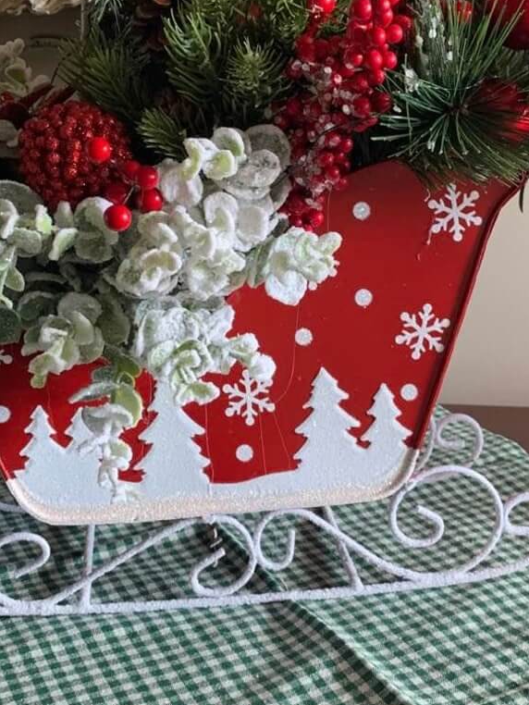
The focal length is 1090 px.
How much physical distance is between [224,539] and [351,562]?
10 centimetres

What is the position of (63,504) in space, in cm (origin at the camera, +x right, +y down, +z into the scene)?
(-12, 9, 66)

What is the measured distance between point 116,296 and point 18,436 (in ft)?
0.38

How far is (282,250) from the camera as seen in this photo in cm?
56

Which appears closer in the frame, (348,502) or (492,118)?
(492,118)

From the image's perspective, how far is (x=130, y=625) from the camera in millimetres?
673

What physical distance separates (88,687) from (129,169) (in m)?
0.28

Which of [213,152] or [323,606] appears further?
[323,606]

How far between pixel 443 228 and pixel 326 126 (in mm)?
122

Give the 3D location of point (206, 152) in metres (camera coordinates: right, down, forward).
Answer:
(-0.03, -0.10, 0.53)

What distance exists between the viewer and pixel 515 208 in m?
1.04

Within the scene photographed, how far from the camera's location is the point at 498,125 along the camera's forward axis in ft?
1.90

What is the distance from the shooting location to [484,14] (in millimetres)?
575

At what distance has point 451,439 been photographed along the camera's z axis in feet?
3.08

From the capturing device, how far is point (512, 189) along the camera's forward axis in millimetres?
628

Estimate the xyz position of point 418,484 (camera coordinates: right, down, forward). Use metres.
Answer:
(0.11, 0.10, 0.80)

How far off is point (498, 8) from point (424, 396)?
0.24 m

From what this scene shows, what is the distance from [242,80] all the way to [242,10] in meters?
0.04

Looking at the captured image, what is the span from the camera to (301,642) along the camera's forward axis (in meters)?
0.65

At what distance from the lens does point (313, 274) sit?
569mm
